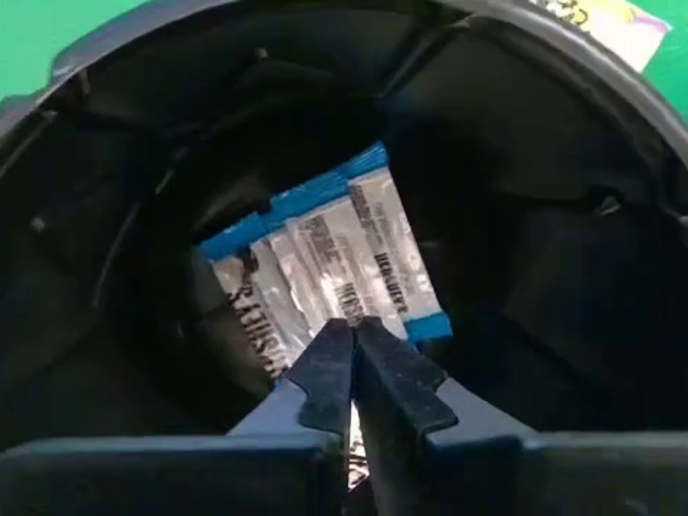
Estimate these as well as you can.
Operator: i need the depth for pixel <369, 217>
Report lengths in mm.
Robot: 206 mm
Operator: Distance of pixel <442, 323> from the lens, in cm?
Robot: 22 cm
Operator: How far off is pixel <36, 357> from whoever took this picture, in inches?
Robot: 5 in
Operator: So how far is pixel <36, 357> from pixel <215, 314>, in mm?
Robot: 93 mm
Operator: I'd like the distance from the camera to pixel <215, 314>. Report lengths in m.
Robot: 0.21 m
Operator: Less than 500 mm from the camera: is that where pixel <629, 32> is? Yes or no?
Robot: Yes
